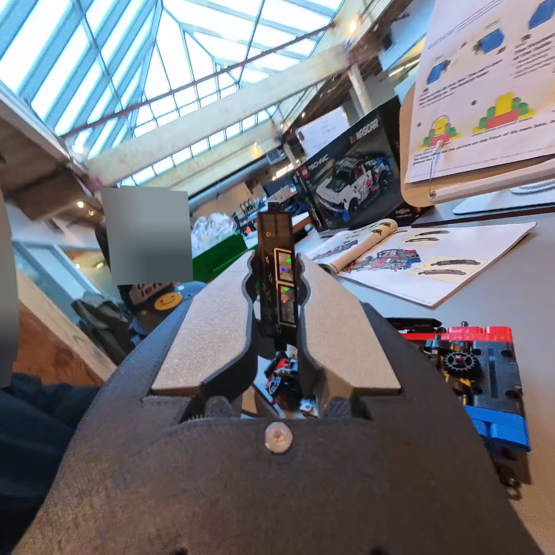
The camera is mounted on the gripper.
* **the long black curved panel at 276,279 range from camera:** 144 millimeters
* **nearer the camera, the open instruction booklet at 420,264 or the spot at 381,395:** The spot at 381,395
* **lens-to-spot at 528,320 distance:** 217 millimeters
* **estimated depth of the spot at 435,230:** 451 millimeters
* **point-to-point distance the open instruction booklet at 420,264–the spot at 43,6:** 5998 millimeters
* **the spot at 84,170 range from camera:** 4362 millimeters
